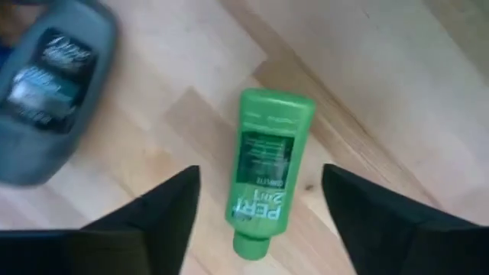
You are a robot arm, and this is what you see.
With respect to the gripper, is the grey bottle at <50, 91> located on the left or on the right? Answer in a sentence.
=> In this image, the grey bottle at <50, 91> sits on the gripper's left.
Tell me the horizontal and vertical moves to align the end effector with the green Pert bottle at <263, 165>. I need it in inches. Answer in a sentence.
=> To face the green Pert bottle at <263, 165> head-on, the hand should translate 0.1 inches to the left and 0.2 inches up.
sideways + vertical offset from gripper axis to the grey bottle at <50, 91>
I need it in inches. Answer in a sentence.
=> In the gripper frame, pointing the fingers straight at the grey bottle at <50, 91> calls for a shift of 4.3 inches to the left and 1.3 inches up.
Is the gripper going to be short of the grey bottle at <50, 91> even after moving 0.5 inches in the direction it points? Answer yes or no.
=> Yes.
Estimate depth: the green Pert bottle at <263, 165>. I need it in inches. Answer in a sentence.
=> The camera is separated from the green Pert bottle at <263, 165> by 4.4 inches.
